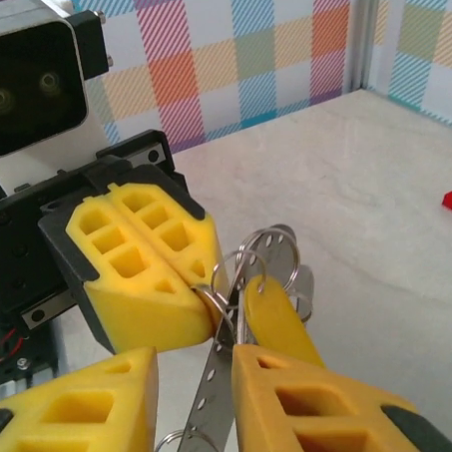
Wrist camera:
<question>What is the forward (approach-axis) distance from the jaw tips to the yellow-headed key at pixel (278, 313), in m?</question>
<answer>0.024 m.</answer>
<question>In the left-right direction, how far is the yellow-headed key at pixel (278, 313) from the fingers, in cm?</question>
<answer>2.5 cm right.</answer>
